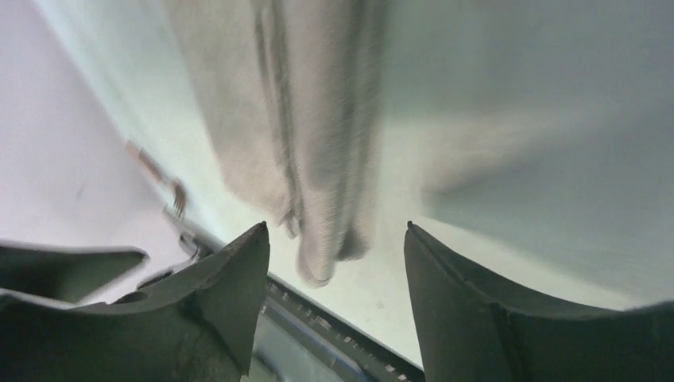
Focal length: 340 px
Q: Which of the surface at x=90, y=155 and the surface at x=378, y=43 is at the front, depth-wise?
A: the surface at x=378, y=43
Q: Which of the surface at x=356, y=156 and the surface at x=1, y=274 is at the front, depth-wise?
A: the surface at x=356, y=156
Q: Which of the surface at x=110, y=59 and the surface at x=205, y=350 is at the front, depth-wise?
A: the surface at x=205, y=350
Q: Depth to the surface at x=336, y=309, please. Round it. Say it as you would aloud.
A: thirty-one centimetres
